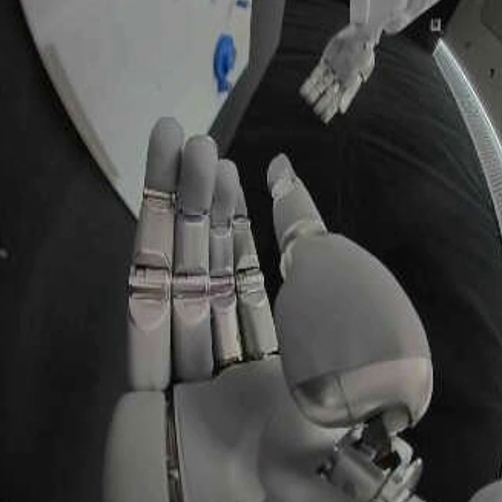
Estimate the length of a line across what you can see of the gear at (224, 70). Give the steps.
Actual size ≈ 7.5 cm
Opposite edges: (224, 34), (224, 92)
Apparent size = 92 - 34 = 58 px
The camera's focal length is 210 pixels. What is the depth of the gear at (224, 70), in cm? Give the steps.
Depth = focal length * actual size / apparent size = 210 * 7.5 / 58 = 27.2 cm
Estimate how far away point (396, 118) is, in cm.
112.3
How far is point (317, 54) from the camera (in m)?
1.30
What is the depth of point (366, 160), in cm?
94.0
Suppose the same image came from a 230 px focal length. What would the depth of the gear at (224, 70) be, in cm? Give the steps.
Depth = focal length * actual size / apparent size = 230 * 7.5 / 58 = 29.7 cm
